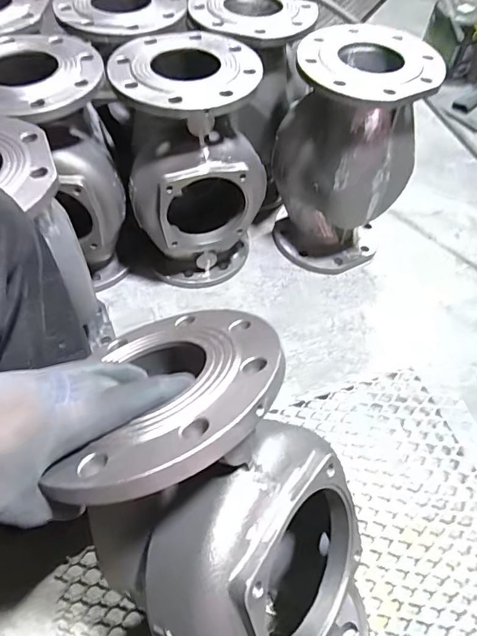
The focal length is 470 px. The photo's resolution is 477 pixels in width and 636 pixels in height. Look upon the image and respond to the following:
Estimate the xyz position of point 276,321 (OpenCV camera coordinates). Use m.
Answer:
(0.069, 0.006, 0.860)

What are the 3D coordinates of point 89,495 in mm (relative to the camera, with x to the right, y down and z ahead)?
(-90, 108, 286)

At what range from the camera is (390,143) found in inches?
28.04

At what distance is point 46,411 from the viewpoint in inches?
11.96

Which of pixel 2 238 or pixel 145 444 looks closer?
pixel 145 444

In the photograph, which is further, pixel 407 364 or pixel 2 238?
pixel 407 364

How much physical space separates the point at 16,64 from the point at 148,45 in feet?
0.61

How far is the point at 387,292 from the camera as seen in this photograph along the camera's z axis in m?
0.90

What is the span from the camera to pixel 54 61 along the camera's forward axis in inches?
25.69

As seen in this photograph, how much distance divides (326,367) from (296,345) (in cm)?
6.5

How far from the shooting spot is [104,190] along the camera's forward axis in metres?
0.71

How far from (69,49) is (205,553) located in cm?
69.0

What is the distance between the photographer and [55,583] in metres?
0.61

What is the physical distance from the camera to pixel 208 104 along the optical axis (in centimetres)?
60.9

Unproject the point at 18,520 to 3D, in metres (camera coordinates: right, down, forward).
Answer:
(-0.142, 0.131, 0.303)

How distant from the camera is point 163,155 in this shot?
2.245 ft

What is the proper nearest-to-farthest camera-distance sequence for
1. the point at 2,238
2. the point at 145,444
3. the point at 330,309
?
the point at 145,444
the point at 2,238
the point at 330,309

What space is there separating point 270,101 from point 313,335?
0.41 meters

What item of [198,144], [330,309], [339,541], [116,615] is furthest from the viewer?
[330,309]

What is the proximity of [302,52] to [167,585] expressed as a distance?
70.1 cm

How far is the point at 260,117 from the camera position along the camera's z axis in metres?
0.81

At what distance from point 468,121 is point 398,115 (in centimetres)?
67.7

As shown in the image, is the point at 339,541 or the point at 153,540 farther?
the point at 339,541
